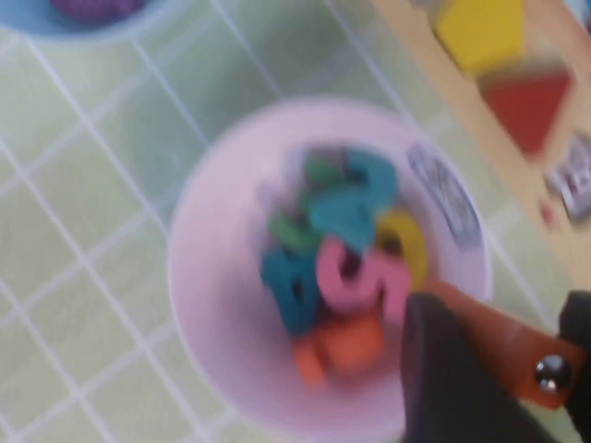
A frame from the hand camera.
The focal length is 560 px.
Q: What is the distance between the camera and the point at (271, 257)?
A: 25.6 cm
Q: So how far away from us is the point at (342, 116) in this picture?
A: 22.4 cm
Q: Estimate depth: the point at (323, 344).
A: 23.3 cm
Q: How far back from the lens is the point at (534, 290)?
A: 25.6 cm
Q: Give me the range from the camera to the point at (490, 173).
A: 25.5 cm
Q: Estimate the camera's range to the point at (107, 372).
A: 27.5 cm
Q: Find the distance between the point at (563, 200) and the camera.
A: 25.0 cm
